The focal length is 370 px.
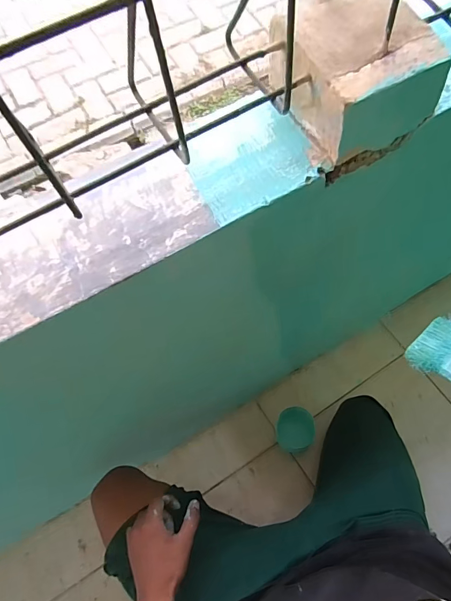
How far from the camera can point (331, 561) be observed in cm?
46.3

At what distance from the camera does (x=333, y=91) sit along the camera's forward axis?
355mm

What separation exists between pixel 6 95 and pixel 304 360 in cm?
163.1

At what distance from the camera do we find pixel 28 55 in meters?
1.906

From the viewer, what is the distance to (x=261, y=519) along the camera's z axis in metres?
0.742

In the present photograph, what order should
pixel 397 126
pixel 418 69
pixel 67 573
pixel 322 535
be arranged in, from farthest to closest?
pixel 67 573 → pixel 322 535 → pixel 397 126 → pixel 418 69

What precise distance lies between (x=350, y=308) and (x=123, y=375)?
57.7cm

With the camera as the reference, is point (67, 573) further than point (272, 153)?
Yes

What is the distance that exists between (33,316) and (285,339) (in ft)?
2.130

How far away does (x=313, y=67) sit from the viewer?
37.1 centimetres

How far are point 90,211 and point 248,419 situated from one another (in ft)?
2.091

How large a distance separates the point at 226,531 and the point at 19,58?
2040mm

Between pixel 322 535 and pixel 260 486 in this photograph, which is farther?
pixel 260 486

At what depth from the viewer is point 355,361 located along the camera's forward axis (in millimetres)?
898

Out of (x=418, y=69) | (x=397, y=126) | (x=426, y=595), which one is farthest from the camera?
(x=397, y=126)

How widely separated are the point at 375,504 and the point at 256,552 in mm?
213

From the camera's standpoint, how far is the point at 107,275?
0.363 metres

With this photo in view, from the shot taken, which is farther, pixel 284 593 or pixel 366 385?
pixel 366 385

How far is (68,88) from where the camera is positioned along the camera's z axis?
71.09 inches

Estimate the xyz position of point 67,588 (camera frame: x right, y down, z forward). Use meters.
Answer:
(-0.346, 0.634, 0.744)

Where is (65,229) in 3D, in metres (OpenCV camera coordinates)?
(-0.144, -0.057, 0.390)

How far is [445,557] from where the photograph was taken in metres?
0.442

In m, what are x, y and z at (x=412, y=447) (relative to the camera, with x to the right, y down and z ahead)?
(0.459, 0.359, 0.794)
